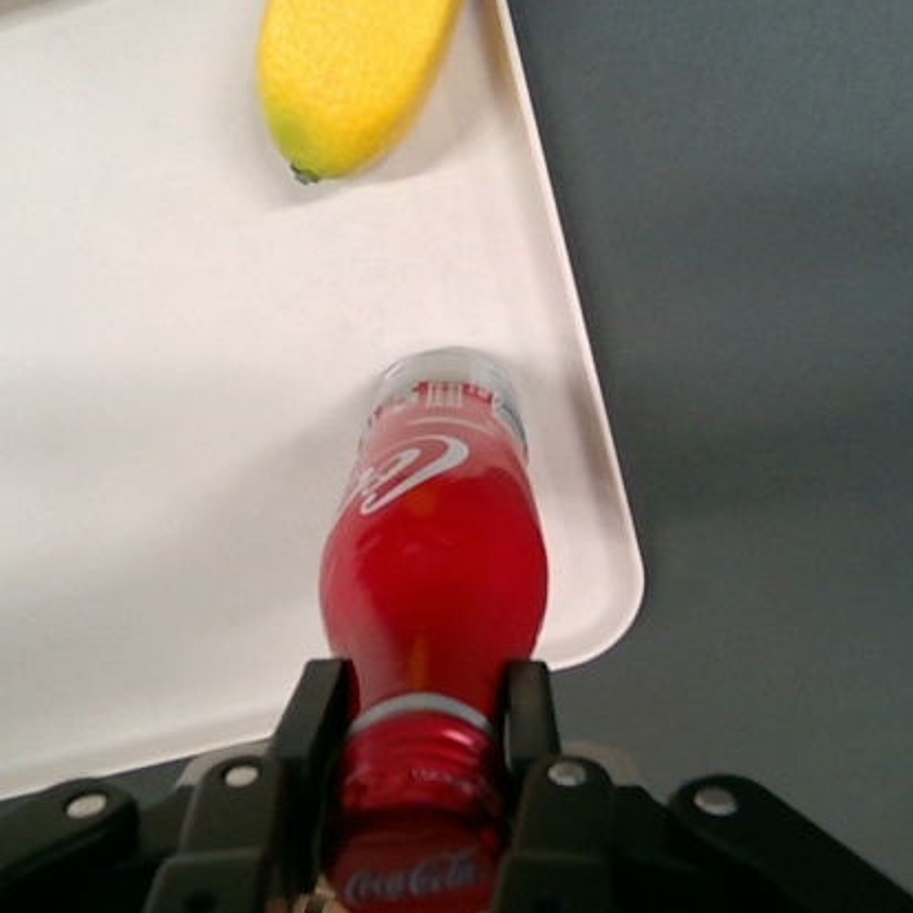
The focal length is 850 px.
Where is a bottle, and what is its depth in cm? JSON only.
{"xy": [431, 570], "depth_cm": 15.8}
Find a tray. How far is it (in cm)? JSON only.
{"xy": [84, 327], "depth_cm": 28.7}
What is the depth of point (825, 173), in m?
0.28
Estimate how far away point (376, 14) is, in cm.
21.8
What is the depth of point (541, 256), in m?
0.28
